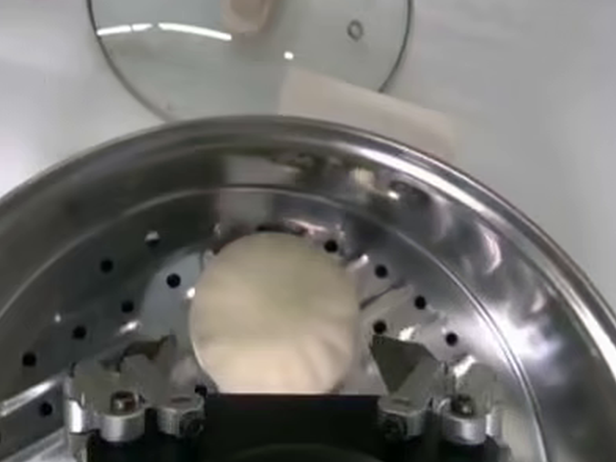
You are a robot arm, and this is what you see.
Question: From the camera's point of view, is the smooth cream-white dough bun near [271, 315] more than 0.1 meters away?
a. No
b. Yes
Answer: b

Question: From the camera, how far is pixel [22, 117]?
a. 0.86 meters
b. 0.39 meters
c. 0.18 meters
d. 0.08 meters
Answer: b

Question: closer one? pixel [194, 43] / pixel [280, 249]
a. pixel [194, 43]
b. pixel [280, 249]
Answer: b

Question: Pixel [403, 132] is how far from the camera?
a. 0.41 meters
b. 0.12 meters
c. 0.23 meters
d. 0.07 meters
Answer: c

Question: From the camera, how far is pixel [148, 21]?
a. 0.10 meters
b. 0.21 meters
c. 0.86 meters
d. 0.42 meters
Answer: d

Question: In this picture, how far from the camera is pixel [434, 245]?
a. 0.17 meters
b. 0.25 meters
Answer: b

